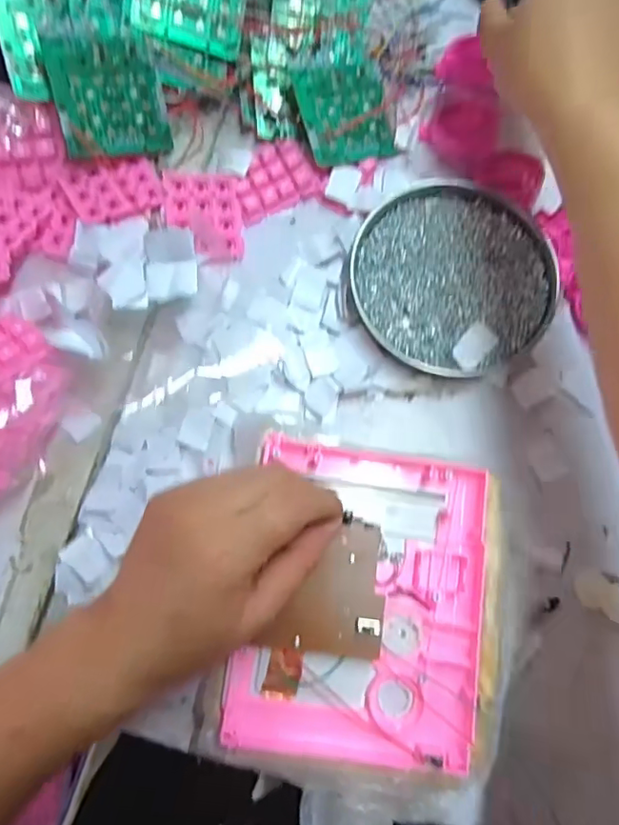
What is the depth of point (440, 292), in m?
0.371
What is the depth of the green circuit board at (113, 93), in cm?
36.1
